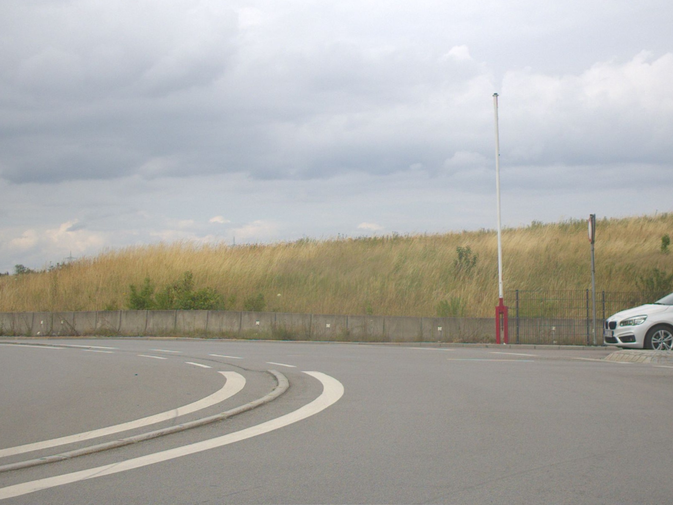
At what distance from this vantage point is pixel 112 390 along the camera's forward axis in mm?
17870

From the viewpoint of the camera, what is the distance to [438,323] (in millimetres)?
38850

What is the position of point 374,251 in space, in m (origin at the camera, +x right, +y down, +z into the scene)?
(1.33, -0.03, 51.08)

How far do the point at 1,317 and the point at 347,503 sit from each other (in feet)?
128

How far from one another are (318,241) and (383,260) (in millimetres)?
12020

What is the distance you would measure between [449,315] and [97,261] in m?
18.6

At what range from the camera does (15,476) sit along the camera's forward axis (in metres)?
10.2

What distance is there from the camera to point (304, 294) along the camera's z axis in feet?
147

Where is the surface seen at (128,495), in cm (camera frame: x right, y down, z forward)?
(-134, 156, 934)

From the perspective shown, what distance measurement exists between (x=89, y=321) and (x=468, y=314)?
11.5 m

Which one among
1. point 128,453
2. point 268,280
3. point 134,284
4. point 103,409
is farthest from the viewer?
point 134,284

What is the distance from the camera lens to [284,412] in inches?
599

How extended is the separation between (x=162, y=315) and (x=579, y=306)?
12.1 meters

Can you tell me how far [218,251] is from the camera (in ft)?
167

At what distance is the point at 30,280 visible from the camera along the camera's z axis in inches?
2152

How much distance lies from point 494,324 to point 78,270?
19211mm

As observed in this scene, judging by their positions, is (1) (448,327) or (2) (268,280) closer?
(1) (448,327)

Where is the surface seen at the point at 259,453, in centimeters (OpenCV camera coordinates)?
(-62, 161, 1166)

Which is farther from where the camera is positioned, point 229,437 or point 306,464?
point 229,437

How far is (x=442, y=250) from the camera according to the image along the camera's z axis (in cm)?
4967

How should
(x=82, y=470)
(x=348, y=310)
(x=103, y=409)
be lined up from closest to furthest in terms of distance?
(x=82, y=470), (x=103, y=409), (x=348, y=310)

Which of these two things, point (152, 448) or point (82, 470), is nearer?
point (82, 470)

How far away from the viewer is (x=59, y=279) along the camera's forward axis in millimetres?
52036
